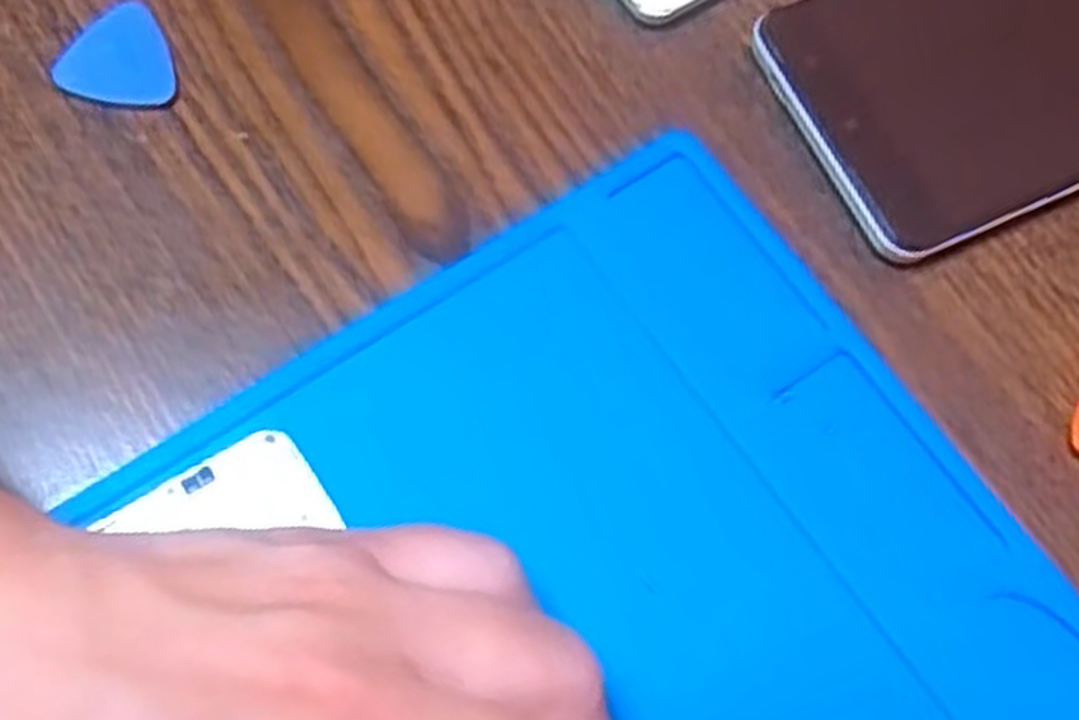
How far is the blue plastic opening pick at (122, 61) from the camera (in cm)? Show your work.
Edges: (50, 72), (177, 72)
Physical size: about 3.2 cm
Apparent size = 177 - 50 = 127 px
Focal length: about 1070 px
Distance from the camera = focal length * physical size / apparent size = 1070 * 3.2 / 127 = 27.0 cm
